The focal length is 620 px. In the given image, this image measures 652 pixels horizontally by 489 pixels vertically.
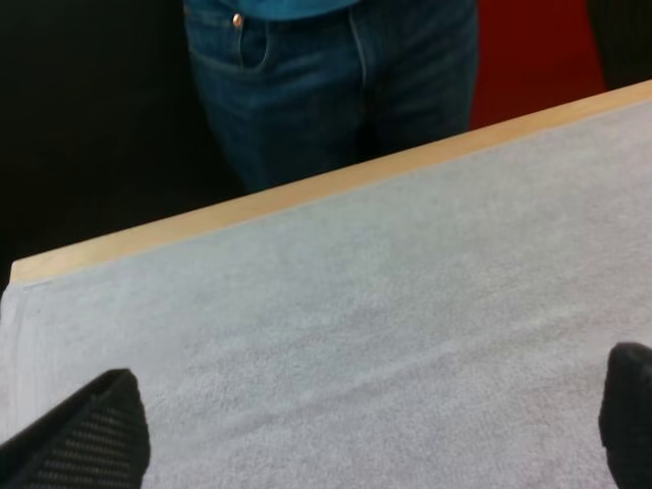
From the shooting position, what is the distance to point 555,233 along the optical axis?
0.598 meters

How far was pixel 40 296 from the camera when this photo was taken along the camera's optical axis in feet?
2.073

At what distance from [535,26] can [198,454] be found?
2.826ft

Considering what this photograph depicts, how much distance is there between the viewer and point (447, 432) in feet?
1.522

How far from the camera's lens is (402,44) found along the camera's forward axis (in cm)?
70.0

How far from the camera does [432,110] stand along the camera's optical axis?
0.780 m

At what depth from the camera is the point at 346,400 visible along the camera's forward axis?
19.49 inches

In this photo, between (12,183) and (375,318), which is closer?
(375,318)

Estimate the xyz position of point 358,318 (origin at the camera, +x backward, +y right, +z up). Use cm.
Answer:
(-55.4, 1.7, -5.6)

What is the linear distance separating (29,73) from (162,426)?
2.062 feet

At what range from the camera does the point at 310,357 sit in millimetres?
531

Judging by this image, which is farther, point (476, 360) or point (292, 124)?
point (292, 124)

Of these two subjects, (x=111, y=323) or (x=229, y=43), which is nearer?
(x=111, y=323)

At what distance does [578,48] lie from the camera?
1066mm

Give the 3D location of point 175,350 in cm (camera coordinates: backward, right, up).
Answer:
(-55.6, -14.6, -8.5)

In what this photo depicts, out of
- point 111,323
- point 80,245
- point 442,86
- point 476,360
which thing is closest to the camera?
point 476,360

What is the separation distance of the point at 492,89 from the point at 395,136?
35.3 centimetres

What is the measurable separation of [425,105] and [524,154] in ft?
0.475

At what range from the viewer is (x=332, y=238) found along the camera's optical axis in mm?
636

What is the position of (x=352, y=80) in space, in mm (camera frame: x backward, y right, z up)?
(-702, 16, 197)

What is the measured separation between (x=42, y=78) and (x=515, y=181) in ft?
2.228

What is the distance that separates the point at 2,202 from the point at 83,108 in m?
0.216

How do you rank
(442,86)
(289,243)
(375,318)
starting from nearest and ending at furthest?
(375,318) < (289,243) < (442,86)
